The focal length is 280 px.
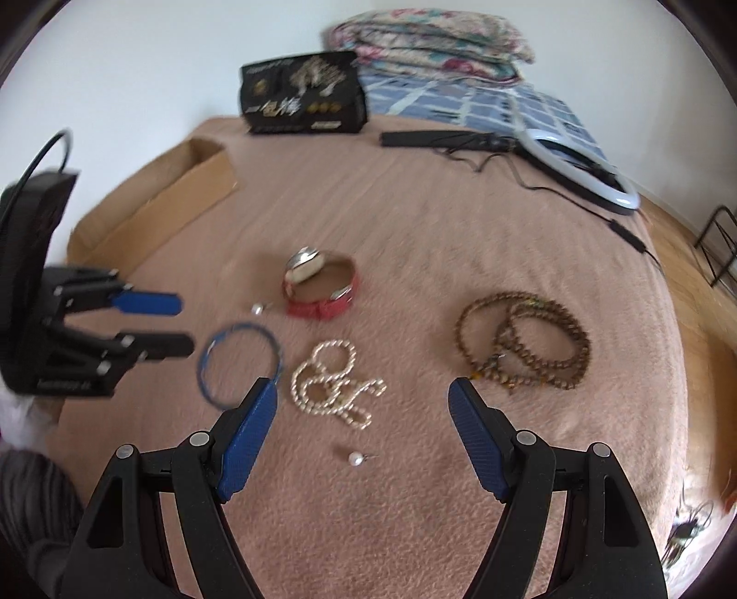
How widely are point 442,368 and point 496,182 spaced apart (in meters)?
0.266

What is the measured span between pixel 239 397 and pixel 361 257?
149 millimetres

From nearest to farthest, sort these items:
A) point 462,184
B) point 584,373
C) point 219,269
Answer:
point 584,373, point 219,269, point 462,184

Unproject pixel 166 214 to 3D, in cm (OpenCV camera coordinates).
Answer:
(-23.0, -10.8, 26.3)

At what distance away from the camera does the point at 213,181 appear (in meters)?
0.293

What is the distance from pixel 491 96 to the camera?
64.7cm

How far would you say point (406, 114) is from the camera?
50.2 cm

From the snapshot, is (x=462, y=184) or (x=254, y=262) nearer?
(x=254, y=262)

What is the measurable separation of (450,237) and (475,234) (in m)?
0.027

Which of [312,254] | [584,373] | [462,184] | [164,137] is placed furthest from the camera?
[164,137]

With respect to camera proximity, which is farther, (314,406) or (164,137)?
(164,137)

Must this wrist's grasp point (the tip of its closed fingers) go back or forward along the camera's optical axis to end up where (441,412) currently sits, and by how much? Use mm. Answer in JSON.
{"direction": "forward", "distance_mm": 35}

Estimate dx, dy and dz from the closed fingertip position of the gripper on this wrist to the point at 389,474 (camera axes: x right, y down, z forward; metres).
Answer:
(0.015, 0.062, 0.017)

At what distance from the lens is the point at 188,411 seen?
0.170 m

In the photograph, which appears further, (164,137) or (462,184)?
(164,137)

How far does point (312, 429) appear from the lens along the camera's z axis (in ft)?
0.537

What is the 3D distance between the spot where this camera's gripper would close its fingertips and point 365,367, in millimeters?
56

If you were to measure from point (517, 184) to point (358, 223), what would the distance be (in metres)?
0.227

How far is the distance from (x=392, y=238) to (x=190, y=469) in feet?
0.770

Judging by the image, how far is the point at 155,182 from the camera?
0.341m

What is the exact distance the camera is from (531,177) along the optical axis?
1.052 ft

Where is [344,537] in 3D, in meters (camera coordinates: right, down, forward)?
(-0.011, 0.133, 0.124)

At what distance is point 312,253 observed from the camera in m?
0.221

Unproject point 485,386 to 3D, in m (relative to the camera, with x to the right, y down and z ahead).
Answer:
(0.081, 0.053, 0.171)

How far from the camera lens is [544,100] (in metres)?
0.753

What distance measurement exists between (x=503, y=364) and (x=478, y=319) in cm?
4.0

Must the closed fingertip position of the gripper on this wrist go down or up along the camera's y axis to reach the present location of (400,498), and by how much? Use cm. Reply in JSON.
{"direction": "down", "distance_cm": 7.5}
